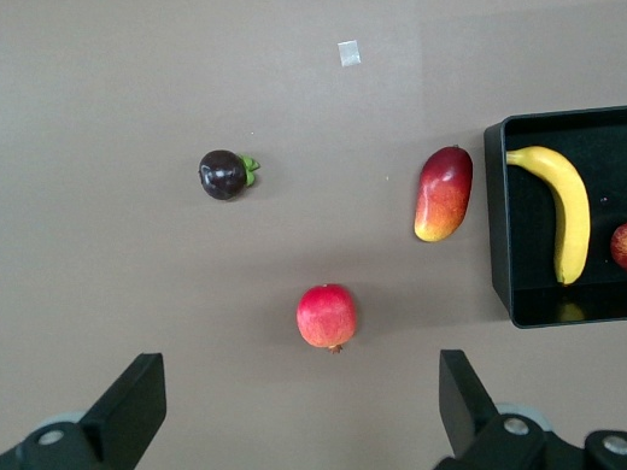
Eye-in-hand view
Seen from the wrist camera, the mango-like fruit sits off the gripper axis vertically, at 1.8 in up.
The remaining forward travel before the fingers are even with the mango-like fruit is 15.7 in.
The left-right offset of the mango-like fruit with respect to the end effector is 5.7 in to the right.
